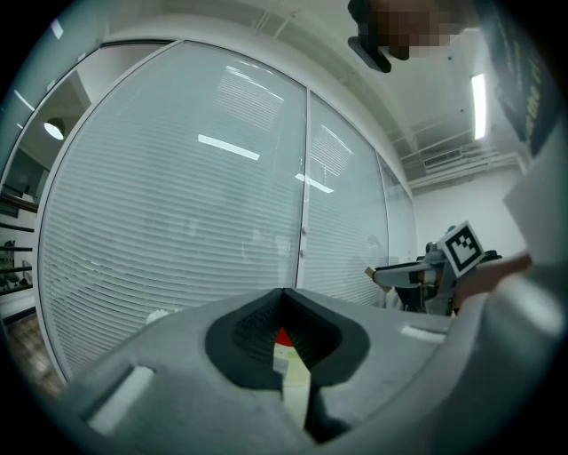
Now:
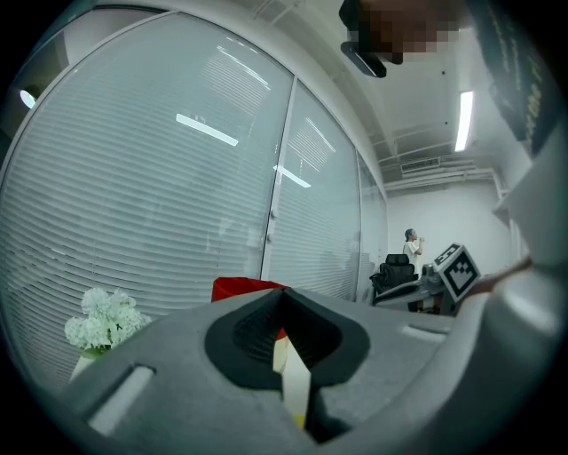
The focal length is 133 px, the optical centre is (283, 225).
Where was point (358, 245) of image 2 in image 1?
[387, 249]
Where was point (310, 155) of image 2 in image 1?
[331, 162]
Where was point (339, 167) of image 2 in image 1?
[360, 170]
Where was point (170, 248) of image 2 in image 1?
[209, 260]
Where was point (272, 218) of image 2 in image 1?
[299, 227]
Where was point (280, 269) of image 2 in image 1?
[311, 276]
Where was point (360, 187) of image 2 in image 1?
[384, 188]
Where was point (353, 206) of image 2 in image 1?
[378, 208]
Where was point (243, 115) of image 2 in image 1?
[264, 130]
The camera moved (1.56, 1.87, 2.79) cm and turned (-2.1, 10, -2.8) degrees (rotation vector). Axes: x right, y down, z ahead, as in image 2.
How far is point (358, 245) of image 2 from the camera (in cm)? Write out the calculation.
In image 1: (387, 249)
Lens distortion: too large to triangulate
Estimated depth ≈ 119.5 cm
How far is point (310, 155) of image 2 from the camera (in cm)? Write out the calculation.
In image 1: (331, 162)
Lens distortion: small
With the camera's turn undone = (331, 162) rotated by (2.1, -10, 2.8) degrees = (310, 161)
Parallax in y = 161 - 155 = 6 px, too small to triangulate
Estimated depth ≈ 74.2 cm
